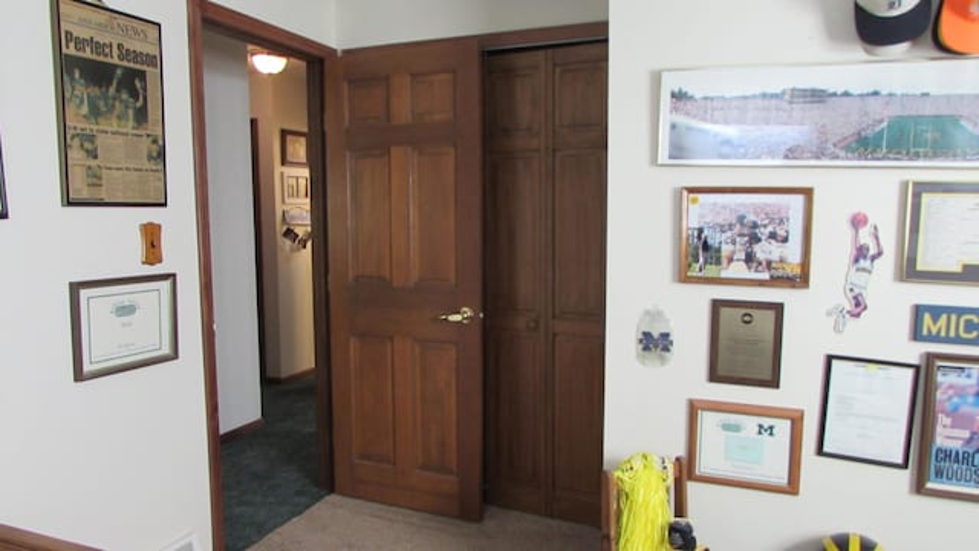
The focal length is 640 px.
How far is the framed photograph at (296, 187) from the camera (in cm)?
532.4
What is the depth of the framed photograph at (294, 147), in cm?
528.9
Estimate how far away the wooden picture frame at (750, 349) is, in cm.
187.2
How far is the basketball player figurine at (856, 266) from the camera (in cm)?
176.0
